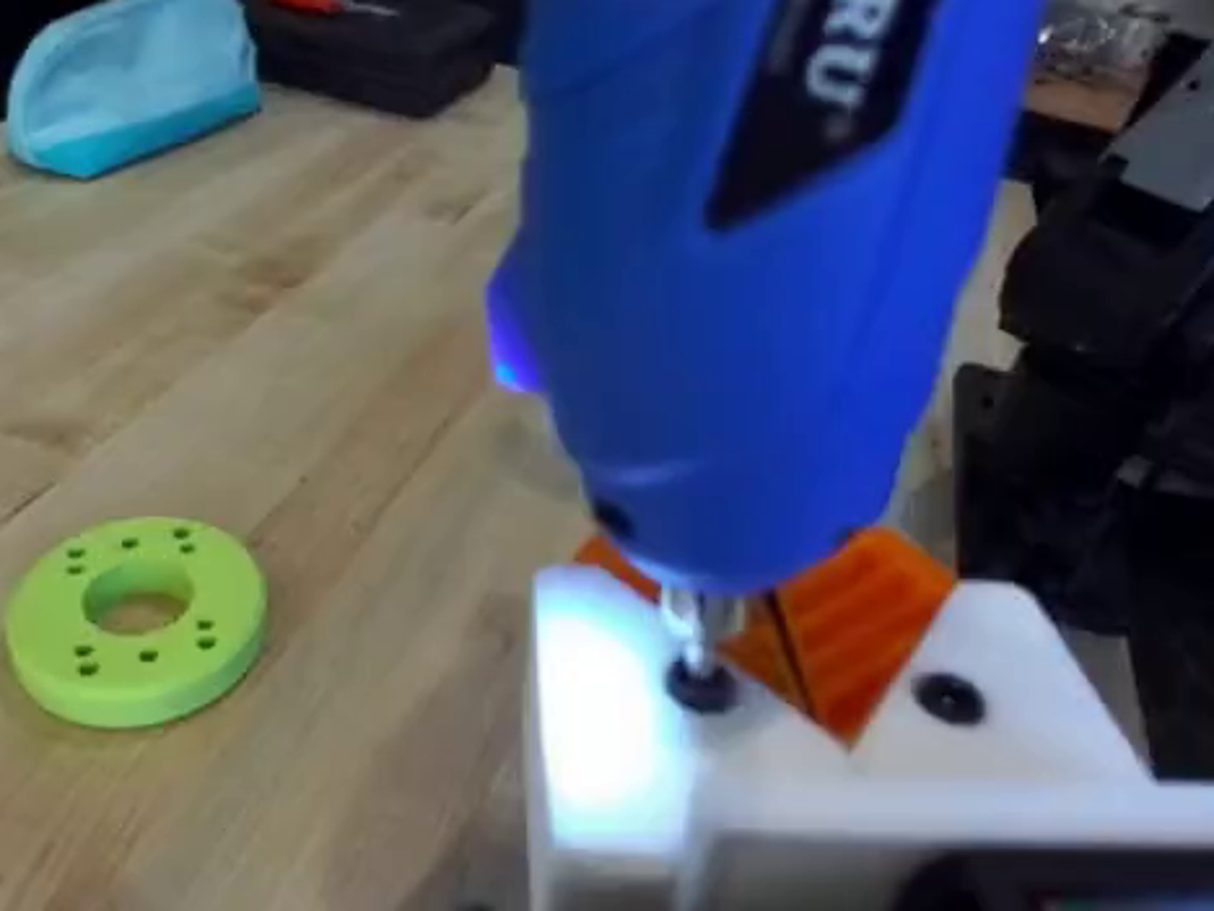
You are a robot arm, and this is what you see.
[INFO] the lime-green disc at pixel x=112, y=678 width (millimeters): 86
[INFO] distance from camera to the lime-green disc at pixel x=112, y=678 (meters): 0.311
